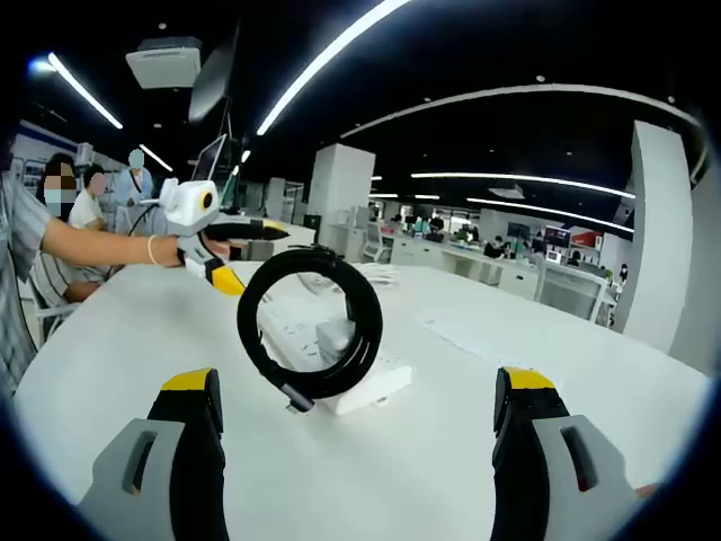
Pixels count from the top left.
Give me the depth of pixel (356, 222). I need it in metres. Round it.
Somewhere near 3.99 m.
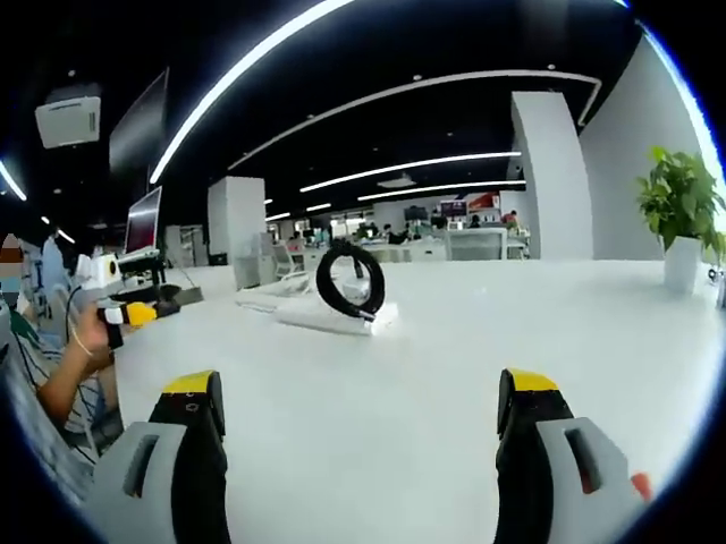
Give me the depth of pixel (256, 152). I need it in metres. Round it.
Somewhere near 3.69 m.
